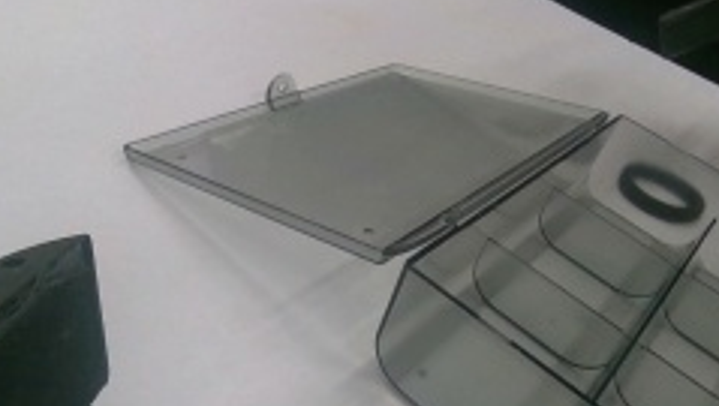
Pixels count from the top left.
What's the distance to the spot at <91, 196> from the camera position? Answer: 0.230 m
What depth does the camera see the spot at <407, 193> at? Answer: 0.287 m
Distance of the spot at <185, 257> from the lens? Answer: 0.219 m
